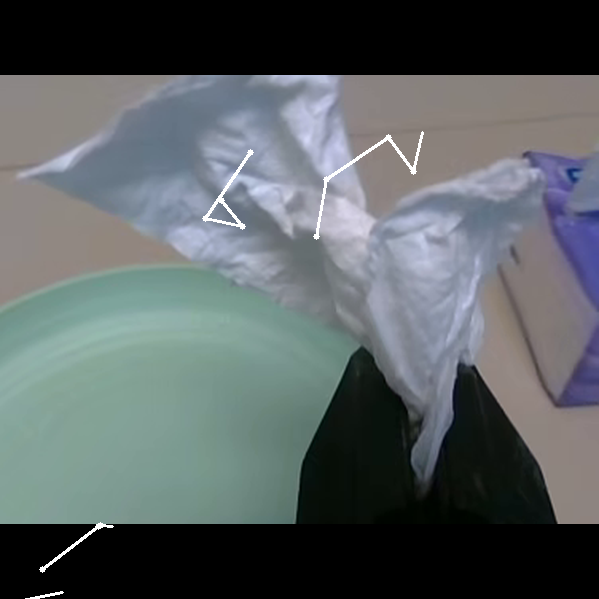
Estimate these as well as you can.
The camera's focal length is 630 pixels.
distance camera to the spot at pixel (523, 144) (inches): 14.6
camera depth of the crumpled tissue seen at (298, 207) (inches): 3.5
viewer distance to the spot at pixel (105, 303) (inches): 10.8
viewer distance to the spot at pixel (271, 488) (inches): 8.8
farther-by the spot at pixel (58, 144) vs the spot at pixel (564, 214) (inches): 6.3
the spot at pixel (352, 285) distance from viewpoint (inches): 3.3
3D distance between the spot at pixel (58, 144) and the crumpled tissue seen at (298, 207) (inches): 13.6
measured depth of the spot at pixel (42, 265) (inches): 12.5
